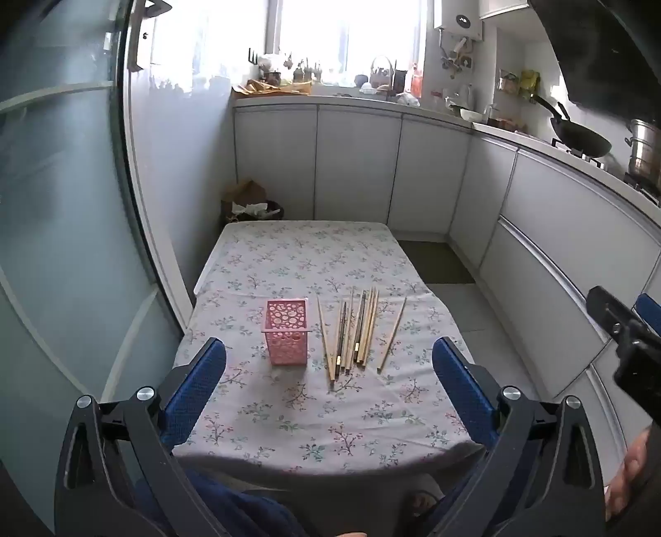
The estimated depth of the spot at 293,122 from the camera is 40 inches.
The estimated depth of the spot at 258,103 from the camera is 37 inches.
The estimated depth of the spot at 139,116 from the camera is 10 inches.
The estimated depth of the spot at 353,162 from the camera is 46 inches.
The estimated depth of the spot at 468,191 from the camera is 46 inches.
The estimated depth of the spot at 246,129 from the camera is 41 inches.
